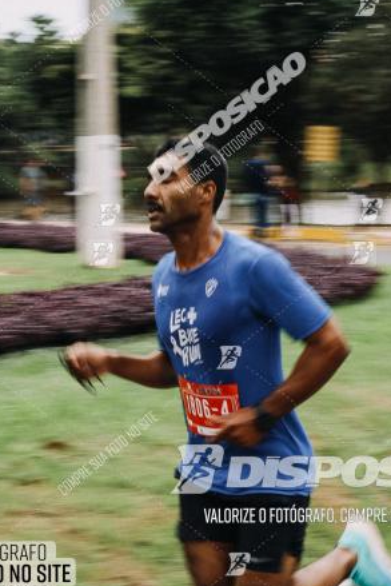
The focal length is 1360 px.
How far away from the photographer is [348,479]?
6.67 m

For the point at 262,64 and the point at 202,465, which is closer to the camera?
the point at 202,465

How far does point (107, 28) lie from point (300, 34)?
52.3ft

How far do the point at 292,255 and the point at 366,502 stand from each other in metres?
7.43

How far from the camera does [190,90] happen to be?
98.9 ft

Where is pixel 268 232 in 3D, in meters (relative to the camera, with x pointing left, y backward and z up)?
(-0.97, -18.12, 0.80)

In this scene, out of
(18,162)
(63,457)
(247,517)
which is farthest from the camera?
(18,162)

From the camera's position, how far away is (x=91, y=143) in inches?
526

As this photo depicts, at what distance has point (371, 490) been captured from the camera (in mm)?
6578

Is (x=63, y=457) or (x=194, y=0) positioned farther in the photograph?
(x=194, y=0)

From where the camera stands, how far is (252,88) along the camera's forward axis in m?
10.2

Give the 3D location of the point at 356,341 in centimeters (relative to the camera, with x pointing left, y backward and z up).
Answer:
(-116, -985, -35)

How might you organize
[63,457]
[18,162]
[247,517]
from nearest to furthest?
1. [247,517]
2. [63,457]
3. [18,162]

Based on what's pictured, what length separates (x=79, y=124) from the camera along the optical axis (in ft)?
44.8

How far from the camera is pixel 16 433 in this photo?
6808 millimetres

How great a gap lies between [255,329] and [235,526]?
523mm

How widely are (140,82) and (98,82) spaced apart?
1559cm

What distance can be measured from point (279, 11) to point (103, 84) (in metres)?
16.0

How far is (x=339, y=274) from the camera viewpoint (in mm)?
12049

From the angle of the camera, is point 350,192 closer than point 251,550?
No

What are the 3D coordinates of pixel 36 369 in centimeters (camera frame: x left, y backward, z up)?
(98, -840, -47)

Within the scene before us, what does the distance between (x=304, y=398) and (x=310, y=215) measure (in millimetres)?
20612

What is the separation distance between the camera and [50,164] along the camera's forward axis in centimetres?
2511
